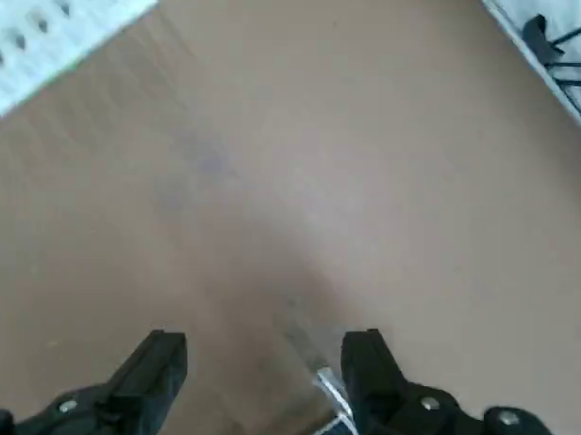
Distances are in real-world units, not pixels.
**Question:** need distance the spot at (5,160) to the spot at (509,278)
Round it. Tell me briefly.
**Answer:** Somewhere around 51 centimeters.

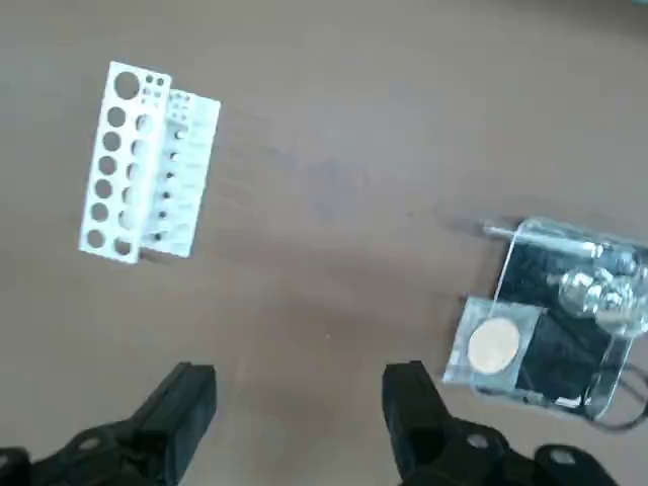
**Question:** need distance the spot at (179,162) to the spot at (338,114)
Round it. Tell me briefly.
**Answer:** Somewhere around 23 centimeters.

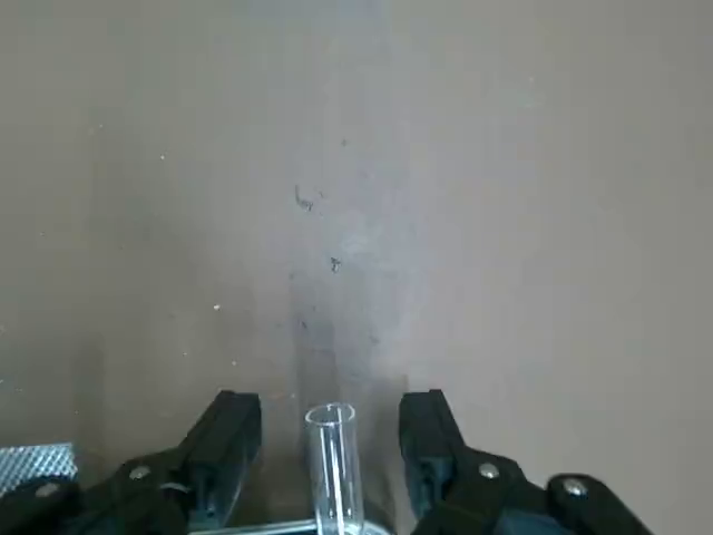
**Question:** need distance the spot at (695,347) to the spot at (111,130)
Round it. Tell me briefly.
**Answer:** Somewhere around 31 centimeters.

